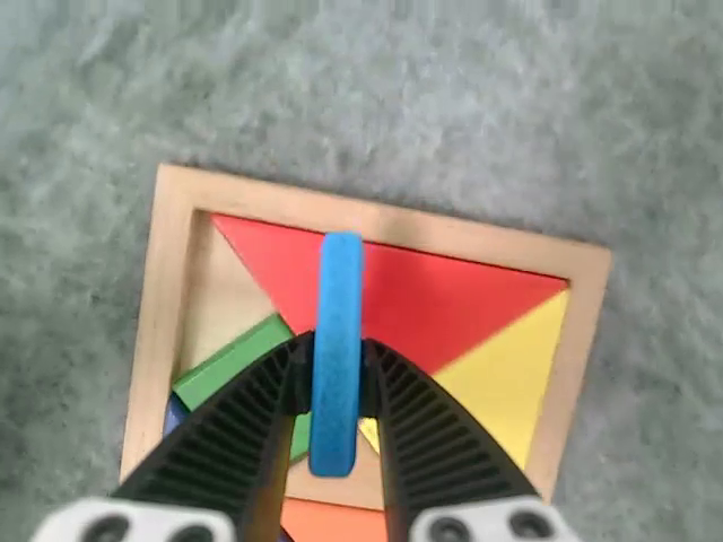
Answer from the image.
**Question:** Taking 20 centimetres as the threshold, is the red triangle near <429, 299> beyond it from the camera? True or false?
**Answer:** false

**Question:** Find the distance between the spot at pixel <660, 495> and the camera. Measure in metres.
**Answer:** Around 0.153 metres.

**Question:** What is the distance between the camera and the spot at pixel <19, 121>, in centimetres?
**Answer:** Close to 13.4 centimetres.

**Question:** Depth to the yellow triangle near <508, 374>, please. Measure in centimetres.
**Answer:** About 14.0 centimetres.

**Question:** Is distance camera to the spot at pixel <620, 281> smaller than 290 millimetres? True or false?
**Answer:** true

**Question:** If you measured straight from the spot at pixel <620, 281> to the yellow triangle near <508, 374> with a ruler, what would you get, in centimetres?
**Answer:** About 4.1 centimetres, straight-line.

